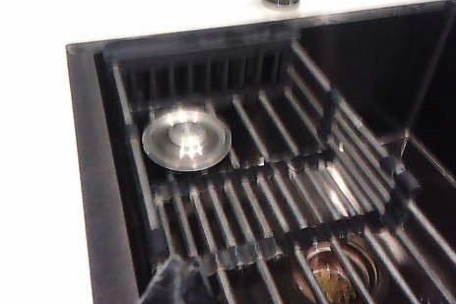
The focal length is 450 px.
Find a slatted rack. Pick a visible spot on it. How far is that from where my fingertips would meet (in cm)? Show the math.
Where the fingertips would meet: at (184, 276), depth ≈ 9.5 cm
Slatted rack: at (251, 212), depth ≈ 39.5 cm
Forward = object depth - fingertip depth = 39.5 - 9.5 = 30.0 cm
Right of the fingertips ≈ 3.0 cm
Down from the fingertips ≈ 6.4 cm
Total distance = √(forward² + right² + down²) = √(30.0² + 3.0² + 6.4²) = 30.8 cm
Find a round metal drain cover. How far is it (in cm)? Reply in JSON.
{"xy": [185, 140], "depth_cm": 42.5}
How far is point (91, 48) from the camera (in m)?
0.447
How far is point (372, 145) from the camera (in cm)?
37.1
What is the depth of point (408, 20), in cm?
55.7
